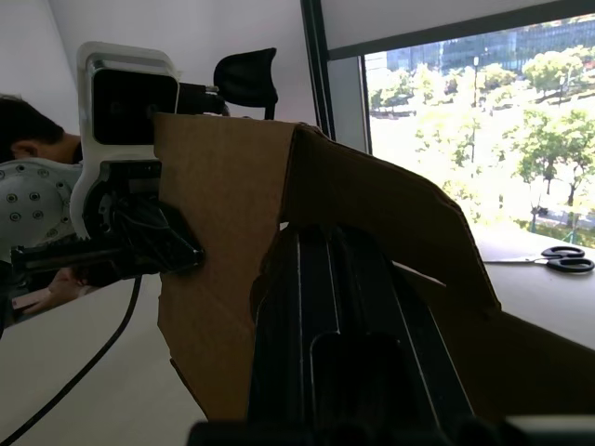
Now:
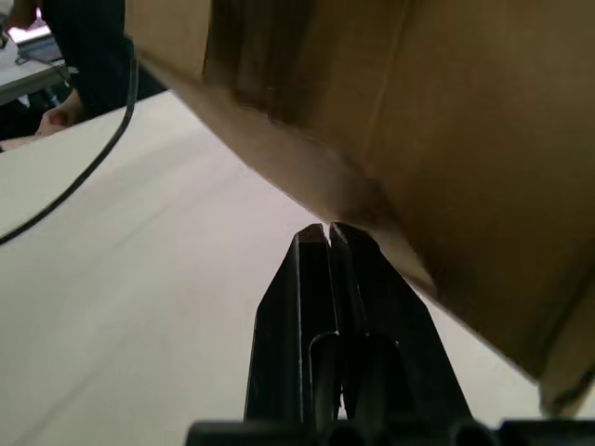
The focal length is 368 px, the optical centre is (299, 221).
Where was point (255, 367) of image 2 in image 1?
on the gripper
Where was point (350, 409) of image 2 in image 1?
on the gripper
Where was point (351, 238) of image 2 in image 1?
on the gripper
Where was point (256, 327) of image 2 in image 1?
on the gripper
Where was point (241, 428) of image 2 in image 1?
on the gripper
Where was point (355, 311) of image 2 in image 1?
on the gripper
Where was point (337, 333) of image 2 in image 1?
on the gripper
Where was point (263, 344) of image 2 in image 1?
on the gripper
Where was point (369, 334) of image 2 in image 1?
on the gripper
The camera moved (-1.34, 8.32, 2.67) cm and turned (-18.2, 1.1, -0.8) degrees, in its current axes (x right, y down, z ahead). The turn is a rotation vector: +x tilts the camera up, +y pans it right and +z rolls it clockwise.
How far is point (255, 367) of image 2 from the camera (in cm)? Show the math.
Same point in image 1: it moves with the camera, so can't triangulate
Depth by eye ≈ 6.0 cm
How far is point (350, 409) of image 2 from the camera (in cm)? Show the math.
Same point in image 1: it moves with the camera, so can't triangulate
Depth by eye ≈ 6.7 cm
